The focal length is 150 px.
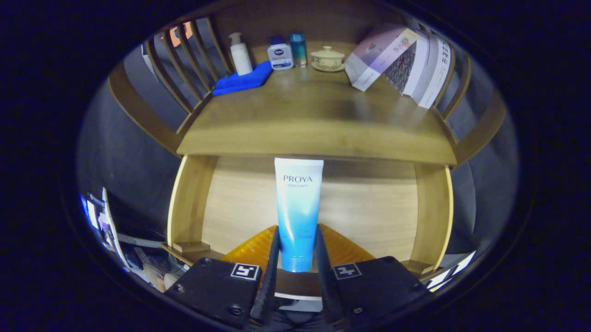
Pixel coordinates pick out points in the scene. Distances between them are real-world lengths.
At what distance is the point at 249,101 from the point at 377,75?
26.4cm

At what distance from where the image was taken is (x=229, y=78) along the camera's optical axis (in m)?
0.290

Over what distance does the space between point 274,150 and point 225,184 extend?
178mm

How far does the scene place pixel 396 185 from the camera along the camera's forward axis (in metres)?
0.265

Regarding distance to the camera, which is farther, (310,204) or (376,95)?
(376,95)

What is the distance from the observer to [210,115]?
0.262m

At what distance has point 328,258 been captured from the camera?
77mm

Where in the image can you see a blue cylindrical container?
(298, 49)

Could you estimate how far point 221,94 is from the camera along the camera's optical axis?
0.969 feet

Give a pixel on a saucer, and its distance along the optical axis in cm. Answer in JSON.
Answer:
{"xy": [328, 69], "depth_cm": 28.2}

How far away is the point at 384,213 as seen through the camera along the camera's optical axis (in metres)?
0.240

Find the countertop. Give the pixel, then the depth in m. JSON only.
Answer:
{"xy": [313, 124], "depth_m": 0.216}

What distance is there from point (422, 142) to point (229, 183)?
1.284 ft

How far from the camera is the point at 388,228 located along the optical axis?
22.3 cm

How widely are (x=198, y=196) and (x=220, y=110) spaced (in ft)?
0.708

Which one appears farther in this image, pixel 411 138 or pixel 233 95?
pixel 233 95

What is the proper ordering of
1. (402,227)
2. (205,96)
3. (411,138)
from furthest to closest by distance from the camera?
(205,96), (402,227), (411,138)

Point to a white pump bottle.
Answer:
(240, 54)

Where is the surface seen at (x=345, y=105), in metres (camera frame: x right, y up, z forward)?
(0.079, 0.125, 0.230)

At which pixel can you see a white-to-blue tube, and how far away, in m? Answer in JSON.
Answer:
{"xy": [298, 212], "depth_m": 0.119}

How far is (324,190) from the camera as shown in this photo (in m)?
0.277

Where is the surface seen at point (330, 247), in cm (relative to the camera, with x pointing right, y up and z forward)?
(2.3, -6.7, 9.2)

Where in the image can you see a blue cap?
[277,40]
